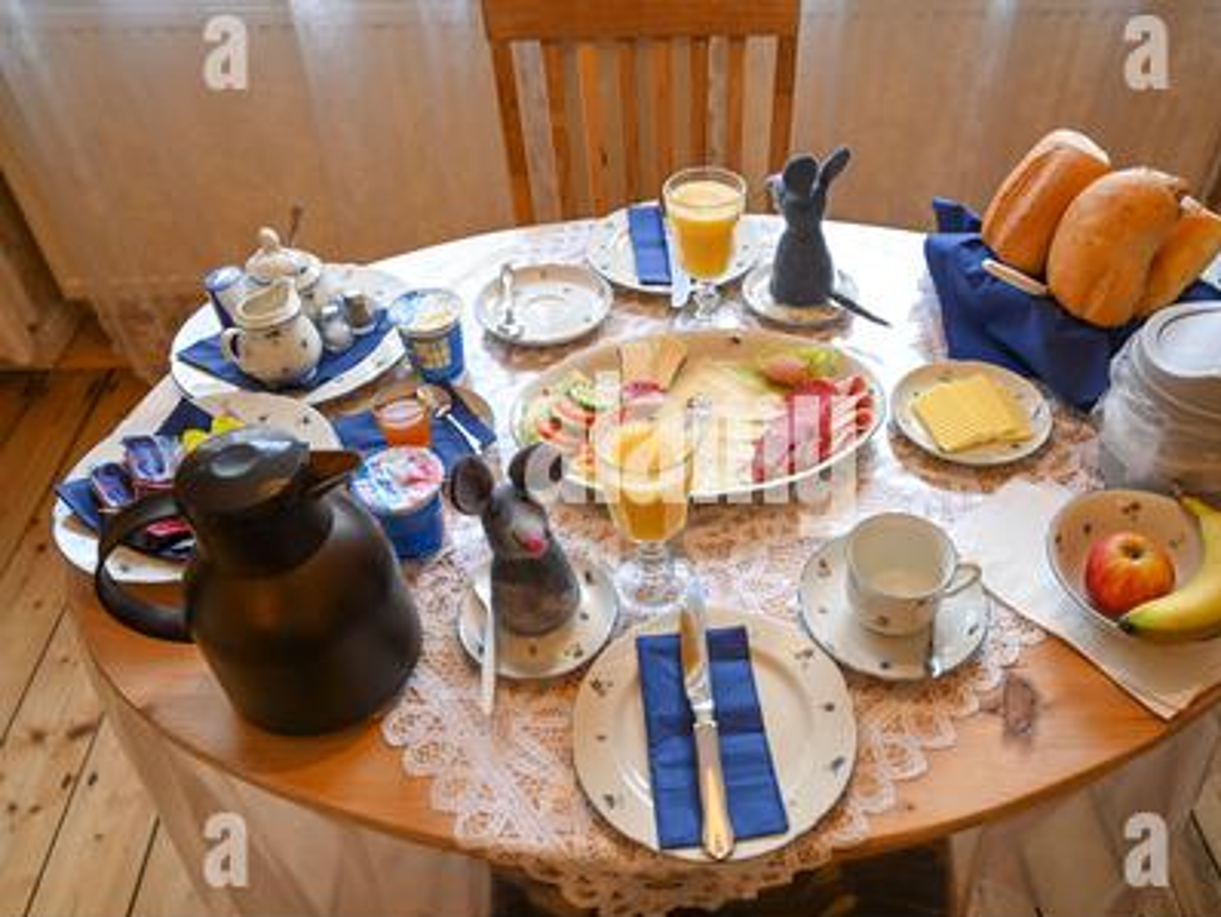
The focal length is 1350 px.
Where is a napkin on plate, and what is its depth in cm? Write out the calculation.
Location: (1069, 621)
Edge pixels: (967, 516), (1207, 688)
Size in the image = sqrt((1207 - 967)**2 + (688 - 516)**2) = 295 px
Actual size ~ 22.5 cm
Distance from the camera = focal length * actual size / size in the image = 1350 * 22.5 / 295 = 103.0 cm
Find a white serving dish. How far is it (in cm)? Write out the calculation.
Location: (710, 351)
Edge pixels: (526, 387), (885, 406)
Size in the image = sqrt((885 - 526)**2 + (406 - 387)**2) = 360 px
Actual size ~ 33.3 cm
Distance from the camera = focal length * actual size / size in the image = 1350 * 33.3 / 360 = 124.9 cm
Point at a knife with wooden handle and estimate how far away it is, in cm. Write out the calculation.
Location: (704, 728)
Edge pixels: (691, 581), (719, 857)
Size in the image = sqrt((719 - 691)**2 + (857 - 581)**2) = 277 px
Actual size ~ 18.6 cm
Distance from the camera = focal length * actual size / size in the image = 1350 * 18.6 / 277 = 90.6 cm
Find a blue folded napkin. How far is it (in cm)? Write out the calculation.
Location: (1020, 317)
Edge pixels: (928, 262), (1109, 366)
Size in the image = sqrt((1109 - 928)**2 + (366 - 262)**2) = 209 px
Actual size ~ 19.0 cm
Distance from the camera = focal length * actual size / size in the image = 1350 * 19.0 / 209 = 122.7 cm
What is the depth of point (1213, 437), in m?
1.032
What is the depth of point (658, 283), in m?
1.340
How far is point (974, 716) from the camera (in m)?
0.962
